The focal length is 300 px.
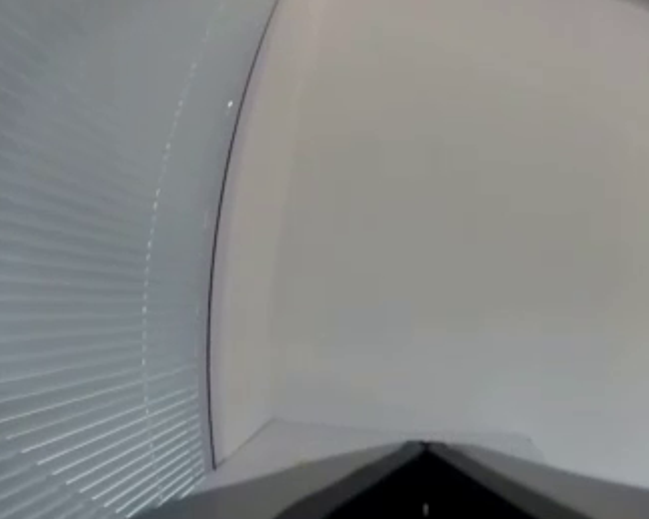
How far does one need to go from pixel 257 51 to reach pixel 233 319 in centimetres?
61.5

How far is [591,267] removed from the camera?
1.957 ft

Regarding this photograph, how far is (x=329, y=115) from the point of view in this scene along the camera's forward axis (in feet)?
2.907

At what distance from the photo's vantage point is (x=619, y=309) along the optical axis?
553mm

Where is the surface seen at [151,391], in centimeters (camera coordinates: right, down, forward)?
(-29.2, 20.1, 45.9)

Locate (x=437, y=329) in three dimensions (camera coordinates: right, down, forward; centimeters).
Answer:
(28.4, 17.8, 71.7)

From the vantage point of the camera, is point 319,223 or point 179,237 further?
point 319,223

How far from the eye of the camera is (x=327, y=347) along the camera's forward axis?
80.6 centimetres

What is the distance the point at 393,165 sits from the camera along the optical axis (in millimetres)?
806

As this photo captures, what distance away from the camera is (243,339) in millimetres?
716

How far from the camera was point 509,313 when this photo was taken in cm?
65.9

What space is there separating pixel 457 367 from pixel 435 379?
0.067 meters

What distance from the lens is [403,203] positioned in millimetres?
785

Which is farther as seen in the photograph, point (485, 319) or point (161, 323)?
point (485, 319)

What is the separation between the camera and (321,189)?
86.2cm

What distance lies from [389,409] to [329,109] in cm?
87.8

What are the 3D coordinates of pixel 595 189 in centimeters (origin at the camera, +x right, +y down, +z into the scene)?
(72.1, -22.8, 61.5)

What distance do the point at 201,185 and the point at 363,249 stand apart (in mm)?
417

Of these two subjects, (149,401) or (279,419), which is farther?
(279,419)

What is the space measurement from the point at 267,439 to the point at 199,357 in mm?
321

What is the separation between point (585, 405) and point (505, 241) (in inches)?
20.52
